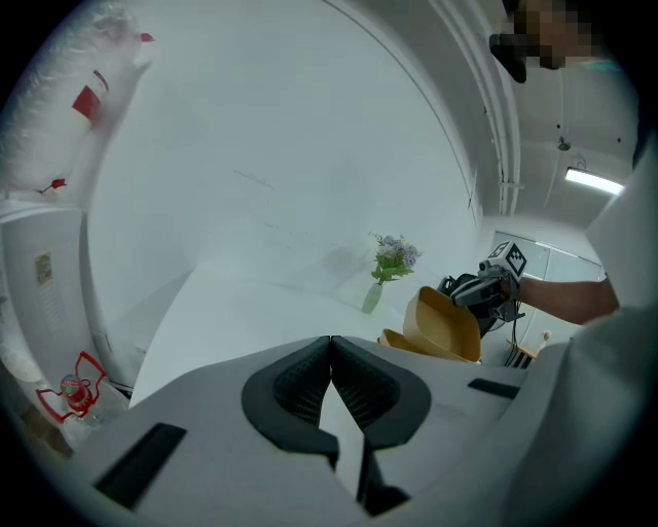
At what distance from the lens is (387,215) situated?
0.736m

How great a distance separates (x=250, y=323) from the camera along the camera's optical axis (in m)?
0.289

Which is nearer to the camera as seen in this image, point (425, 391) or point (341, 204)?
point (425, 391)

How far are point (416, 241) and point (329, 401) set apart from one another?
1.051 metres

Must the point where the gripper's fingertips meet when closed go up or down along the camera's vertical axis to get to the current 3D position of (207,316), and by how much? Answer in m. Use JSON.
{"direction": "down", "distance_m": 0.047}

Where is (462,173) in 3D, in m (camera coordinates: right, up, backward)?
(1.423, 0.972, -1.229)

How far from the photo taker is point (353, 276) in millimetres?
726

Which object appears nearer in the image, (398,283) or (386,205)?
(386,205)

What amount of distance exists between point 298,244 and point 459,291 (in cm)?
48.6

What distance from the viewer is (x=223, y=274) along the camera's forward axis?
42.8 centimetres

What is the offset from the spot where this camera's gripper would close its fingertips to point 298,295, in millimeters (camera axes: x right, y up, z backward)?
(-117, -60, -422)

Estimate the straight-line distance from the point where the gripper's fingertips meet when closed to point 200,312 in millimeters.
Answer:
292

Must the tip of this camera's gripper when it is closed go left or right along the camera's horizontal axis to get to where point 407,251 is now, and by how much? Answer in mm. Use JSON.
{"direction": "right", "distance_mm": 253}

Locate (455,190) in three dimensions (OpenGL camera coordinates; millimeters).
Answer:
(1234, 713, -1192)

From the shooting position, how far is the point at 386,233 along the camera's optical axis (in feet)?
2.519

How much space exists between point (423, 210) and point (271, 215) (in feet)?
3.107

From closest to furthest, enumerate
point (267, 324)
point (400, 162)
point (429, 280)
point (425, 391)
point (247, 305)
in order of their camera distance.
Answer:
point (425, 391), point (267, 324), point (247, 305), point (400, 162), point (429, 280)

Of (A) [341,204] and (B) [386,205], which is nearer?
(A) [341,204]

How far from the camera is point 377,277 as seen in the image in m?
0.621

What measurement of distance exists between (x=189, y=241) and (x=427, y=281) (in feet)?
5.240

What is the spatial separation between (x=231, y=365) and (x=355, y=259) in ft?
2.184

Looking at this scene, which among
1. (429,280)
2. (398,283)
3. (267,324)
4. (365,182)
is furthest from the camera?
(429,280)

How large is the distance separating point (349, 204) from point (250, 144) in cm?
40.7

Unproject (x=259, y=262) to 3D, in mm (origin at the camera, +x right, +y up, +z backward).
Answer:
(-230, 3, -485)

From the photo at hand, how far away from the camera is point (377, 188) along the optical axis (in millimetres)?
658

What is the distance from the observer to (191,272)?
37.7cm

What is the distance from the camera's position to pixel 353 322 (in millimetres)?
488
